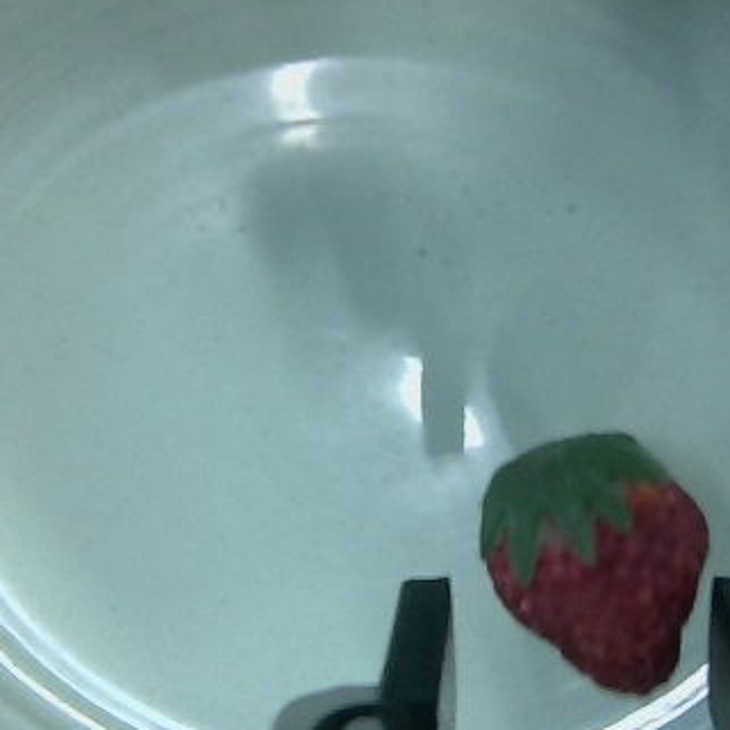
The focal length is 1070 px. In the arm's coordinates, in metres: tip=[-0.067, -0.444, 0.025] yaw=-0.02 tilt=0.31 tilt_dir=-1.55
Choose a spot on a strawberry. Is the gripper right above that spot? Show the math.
Strawberry: at (594, 546)
Spot straight below the gripper: (586, 642)
Gap right in the picture ~ 0.002 m
Gap up in the picture ~ 0.018 m
Picture right, in the arm's axes = (cos(yaw), sin(yaw)) = (cos(-0.02), sin(-0.02)) = (1.000, -0.020)
Picture up, in the arm's axes = (-sin(yaw), cos(yaw)) = (0.020, 1.000)
Move = gap right * picture right + gap up * picture up = 0.002 * (1.000, -0.020) + 0.018 * (0.020, 1.000) = (0.002, 0.018) m
Target = tip + move = (-0.067, -0.444) + (0.002, 0.018) = (-0.065, -0.426) m
Distance to move = sqrt(0.002**2 + 0.018**2) = 0.018 m
Lined up (within 0.02 m)? 0.018 < 0.02, so yes
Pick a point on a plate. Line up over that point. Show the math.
Plate: at (230, 194)
Spot straight below the gripper: (586, 642)
Gap right in the picture ~ -0.048 m
Gap up in the picture ~ 0.064 m
Picture right, in the arm's axes = (cos(yaw), sin(yaw)) = (cos(-0.02), sin(-0.02)) = (1.000, -0.020)
Picture up, in the arm's axes = (-sin(yaw), cos(yaw)) = (0.020, 1.000)
Move = gap right * picture right + gap up * picture up = -0.048 * (1.000, -0.020) + 0.064 * (0.020, 1.000) = (-0.047, 0.065) m
Target = tip + move = (-0.067, -0.444) + (-0.047, 0.065) = (-0.114, -0.379) m
Distance to move = sqrt((-0.047)**2 + 0.065**2) = 0.080 m
Lined up to begin with (within 0.02 m)? 0.080 >= 0.02, so no
